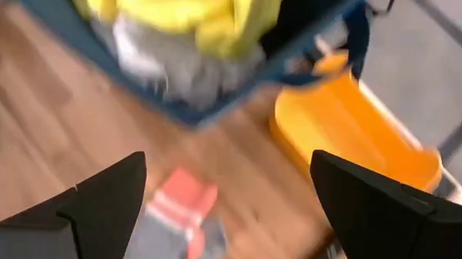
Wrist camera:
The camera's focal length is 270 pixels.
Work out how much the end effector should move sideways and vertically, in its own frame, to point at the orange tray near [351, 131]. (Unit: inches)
right: 8.2 in; down: 4.4 in
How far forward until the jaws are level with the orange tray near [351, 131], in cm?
approx. 27.7 cm
